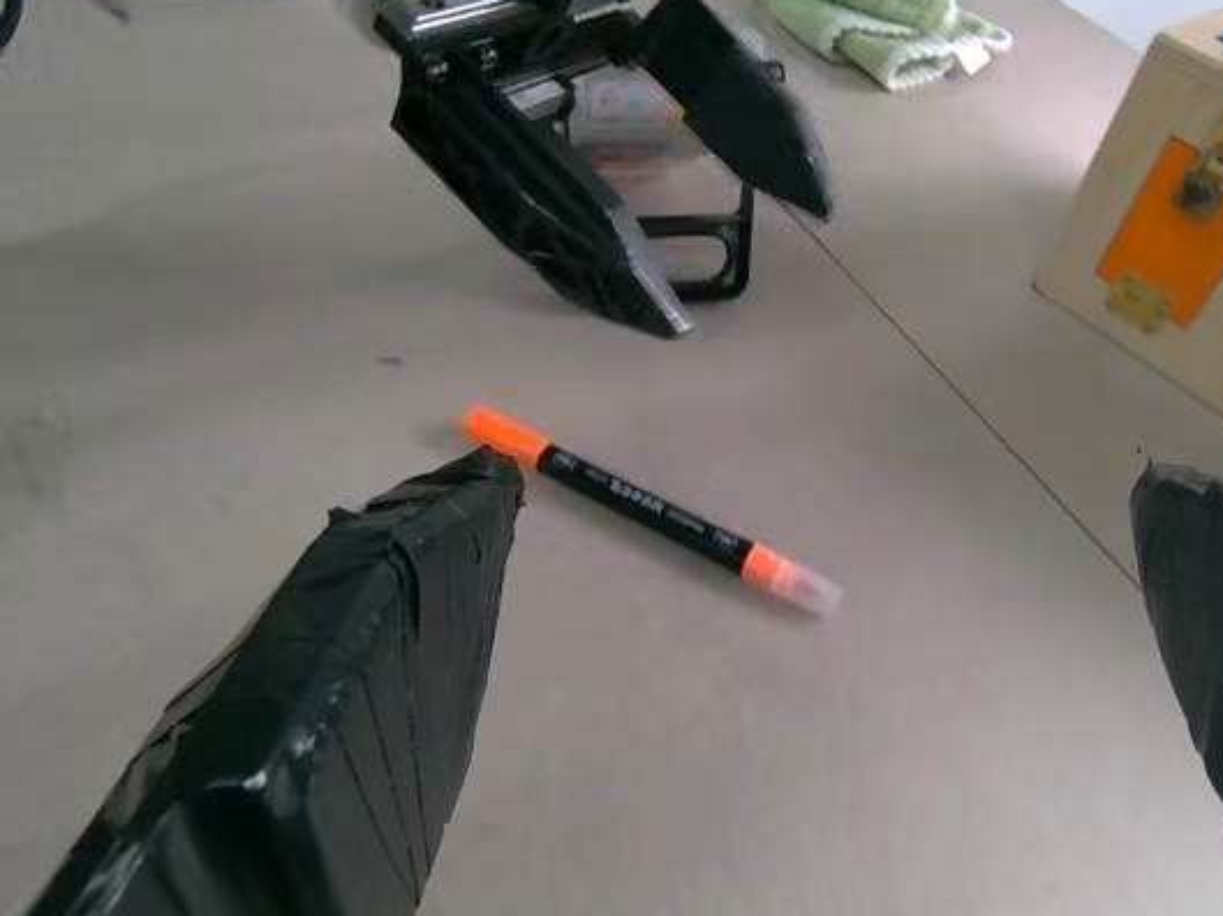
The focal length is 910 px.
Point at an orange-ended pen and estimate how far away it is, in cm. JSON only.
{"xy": [752, 560], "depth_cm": 30.0}
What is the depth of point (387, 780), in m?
0.07
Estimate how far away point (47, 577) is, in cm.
26.7
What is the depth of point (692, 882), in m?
0.24
